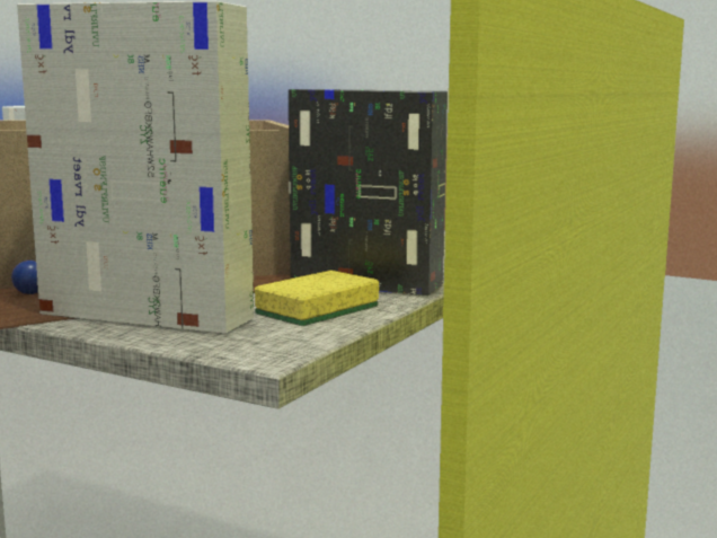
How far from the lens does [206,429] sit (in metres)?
2.873

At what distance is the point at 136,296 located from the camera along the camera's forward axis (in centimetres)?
82.8

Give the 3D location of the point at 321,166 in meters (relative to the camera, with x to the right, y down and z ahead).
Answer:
(-0.040, -0.112, 0.959)

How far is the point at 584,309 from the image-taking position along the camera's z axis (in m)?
0.855

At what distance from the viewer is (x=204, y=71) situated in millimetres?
760

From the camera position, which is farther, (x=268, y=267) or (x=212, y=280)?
(x=268, y=267)

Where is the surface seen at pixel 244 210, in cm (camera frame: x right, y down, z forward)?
(-10.6, -5.4, 81.9)

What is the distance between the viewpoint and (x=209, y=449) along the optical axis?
2.715m

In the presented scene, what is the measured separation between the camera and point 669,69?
110.3 cm

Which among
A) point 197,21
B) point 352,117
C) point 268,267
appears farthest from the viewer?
point 268,267

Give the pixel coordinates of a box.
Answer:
(369, 185)

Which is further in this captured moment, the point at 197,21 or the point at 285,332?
the point at 285,332

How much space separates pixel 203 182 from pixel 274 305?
0.477 ft

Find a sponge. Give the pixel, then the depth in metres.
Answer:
(316,298), 0.841 metres

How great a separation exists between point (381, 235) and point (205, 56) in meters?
0.287

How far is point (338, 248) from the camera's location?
971 millimetres

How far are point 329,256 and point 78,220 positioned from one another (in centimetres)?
27.2

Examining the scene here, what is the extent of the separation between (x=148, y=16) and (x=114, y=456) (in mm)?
2128

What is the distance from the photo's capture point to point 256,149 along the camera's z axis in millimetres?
1012

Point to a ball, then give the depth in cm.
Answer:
[26,278], 93.1 cm
